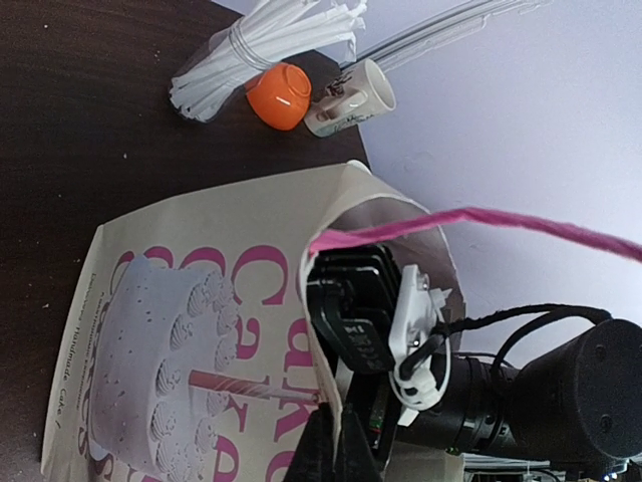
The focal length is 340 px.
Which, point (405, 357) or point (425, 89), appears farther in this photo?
point (425, 89)

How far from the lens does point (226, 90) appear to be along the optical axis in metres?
0.317

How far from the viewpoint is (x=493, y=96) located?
23.29 inches

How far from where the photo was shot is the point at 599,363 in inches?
3.68

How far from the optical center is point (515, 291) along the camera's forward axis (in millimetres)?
616

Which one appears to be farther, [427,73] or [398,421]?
[427,73]

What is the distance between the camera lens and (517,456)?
14.9 cm

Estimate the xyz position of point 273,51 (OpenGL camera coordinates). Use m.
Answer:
(-0.054, 0.186, -0.276)

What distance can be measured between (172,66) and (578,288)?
30.38 inches

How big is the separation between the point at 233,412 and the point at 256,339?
0.032 m

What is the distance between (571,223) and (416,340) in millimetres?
615

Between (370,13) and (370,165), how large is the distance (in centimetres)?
34.4

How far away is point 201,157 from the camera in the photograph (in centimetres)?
35.7

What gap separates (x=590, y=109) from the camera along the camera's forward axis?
1.581ft

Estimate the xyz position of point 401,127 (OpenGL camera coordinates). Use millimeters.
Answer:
(159, 277, -711)

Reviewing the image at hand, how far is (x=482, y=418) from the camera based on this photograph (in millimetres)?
149

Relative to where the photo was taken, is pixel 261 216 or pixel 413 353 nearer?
pixel 413 353

